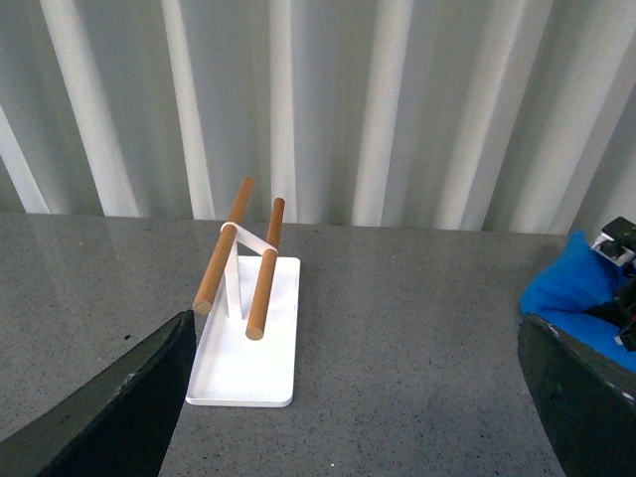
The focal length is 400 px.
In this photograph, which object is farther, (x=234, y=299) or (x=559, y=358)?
(x=234, y=299)

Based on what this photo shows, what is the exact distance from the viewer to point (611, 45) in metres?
0.55

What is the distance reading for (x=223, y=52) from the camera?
573mm

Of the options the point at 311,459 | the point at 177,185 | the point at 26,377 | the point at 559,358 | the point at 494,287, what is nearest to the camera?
the point at 559,358

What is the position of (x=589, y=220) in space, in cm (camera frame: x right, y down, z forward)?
(51.9, -4.7, 75.0)

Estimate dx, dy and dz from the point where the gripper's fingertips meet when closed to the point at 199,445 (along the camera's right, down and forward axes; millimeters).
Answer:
(-116, 160, 253)

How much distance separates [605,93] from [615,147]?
136mm

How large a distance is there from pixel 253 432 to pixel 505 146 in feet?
1.87

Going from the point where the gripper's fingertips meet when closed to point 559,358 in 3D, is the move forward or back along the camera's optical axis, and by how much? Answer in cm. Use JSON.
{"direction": "back", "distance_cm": 1.8}

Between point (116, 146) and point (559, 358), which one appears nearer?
point (559, 358)

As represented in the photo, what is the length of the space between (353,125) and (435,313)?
323 millimetres

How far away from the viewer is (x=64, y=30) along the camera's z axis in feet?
1.74

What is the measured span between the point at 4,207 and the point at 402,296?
28.48 inches

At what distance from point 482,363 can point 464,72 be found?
42.6cm

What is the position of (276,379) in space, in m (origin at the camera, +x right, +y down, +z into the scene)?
(-0.043, 0.141, 0.414)

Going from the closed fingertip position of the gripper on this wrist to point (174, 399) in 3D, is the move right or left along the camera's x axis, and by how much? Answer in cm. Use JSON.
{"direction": "left", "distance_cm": 4.1}

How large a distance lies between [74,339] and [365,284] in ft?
1.21

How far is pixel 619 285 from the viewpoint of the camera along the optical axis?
0.44 m

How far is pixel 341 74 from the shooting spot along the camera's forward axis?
596 millimetres

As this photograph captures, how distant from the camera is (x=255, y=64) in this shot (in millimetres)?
589

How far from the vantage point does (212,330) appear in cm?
47.0

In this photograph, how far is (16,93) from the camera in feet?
1.95

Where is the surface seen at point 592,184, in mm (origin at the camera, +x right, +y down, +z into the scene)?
(498, -109, 712)

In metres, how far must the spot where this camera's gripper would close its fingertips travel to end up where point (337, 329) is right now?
0.39

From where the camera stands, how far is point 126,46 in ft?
1.90

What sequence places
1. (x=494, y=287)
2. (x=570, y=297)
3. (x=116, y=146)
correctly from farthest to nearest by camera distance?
(x=116, y=146) > (x=494, y=287) > (x=570, y=297)

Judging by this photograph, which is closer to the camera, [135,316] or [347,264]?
[135,316]
